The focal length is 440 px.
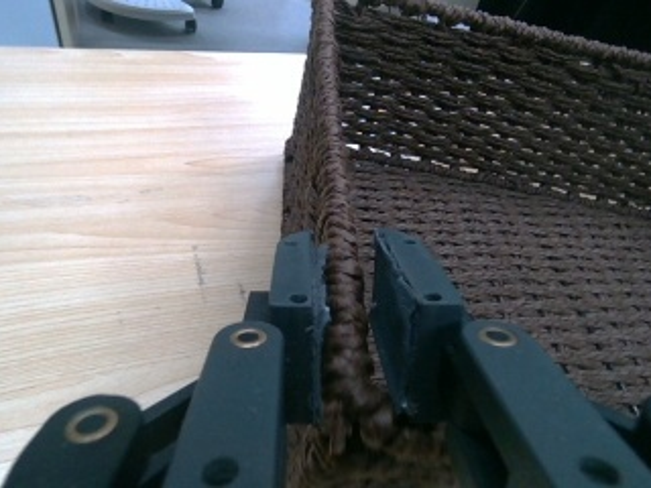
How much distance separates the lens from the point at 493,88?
292mm

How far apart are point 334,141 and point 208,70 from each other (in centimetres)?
30.2

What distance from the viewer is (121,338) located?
20.6 cm

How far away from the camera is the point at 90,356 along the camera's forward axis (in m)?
0.20

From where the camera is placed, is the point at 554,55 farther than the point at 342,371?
Yes

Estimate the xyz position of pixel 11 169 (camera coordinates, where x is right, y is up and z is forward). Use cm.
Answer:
(-19.9, 4.7, 26.6)

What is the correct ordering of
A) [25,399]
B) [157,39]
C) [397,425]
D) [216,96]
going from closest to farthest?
[397,425] < [25,399] < [216,96] < [157,39]

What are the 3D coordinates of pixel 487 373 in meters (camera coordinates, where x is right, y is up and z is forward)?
(0.023, -0.019, 0.065)

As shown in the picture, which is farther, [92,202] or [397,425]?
[92,202]

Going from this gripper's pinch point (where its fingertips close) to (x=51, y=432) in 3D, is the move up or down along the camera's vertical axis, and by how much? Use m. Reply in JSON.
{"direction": "down", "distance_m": 0.017}

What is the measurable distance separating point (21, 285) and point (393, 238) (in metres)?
0.20

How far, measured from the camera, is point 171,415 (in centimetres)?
6.5

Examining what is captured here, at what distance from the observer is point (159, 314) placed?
8.64 inches

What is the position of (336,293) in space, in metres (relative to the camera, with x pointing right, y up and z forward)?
(0.002, -0.011, 0.100)

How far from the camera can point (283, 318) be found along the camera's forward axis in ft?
0.26

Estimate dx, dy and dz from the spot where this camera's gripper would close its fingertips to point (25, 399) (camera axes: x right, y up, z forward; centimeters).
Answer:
(-12.9, -5.8, 6.3)

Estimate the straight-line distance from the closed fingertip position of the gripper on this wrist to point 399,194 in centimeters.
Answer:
19.3

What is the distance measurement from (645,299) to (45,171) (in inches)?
15.24

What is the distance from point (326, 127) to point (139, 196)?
0.524 ft

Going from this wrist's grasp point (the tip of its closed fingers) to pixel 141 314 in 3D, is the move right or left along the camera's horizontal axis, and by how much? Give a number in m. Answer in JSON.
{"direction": "left", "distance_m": 0.096}

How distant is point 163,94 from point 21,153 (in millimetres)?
128

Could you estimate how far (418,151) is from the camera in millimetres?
311

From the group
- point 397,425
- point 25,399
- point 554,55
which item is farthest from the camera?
point 554,55

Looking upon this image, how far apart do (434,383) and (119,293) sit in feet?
0.62

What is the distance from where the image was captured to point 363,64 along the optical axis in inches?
10.92

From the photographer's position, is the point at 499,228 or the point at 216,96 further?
the point at 216,96

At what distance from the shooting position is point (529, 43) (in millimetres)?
279
